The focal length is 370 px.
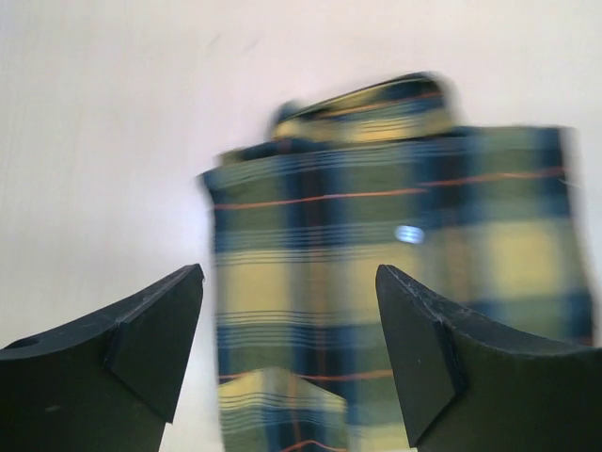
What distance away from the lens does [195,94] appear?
1.094 feet

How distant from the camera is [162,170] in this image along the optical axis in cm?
33.1

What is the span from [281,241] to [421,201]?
0.11 meters

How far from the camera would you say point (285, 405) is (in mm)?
284

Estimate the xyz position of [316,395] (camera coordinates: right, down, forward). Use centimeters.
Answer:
(1.3, 12.9, 27.9)

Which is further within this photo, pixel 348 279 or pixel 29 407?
pixel 348 279

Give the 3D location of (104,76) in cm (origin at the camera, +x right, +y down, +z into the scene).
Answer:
(-18.1, -13.9, 33.8)

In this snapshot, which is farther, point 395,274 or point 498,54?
point 498,54

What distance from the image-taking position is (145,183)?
0.33 m

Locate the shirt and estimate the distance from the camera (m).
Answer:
(365, 278), 0.278 m

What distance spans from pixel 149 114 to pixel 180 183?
7.0 centimetres

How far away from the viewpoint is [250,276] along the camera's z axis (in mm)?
296

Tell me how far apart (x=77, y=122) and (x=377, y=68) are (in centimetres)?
28.0

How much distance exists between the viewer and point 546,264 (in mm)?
270

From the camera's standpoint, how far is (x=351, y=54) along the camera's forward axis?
0.33 metres

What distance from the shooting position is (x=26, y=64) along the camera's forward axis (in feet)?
1.12

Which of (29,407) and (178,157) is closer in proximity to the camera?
(29,407)

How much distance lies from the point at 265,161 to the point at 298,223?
0.183ft
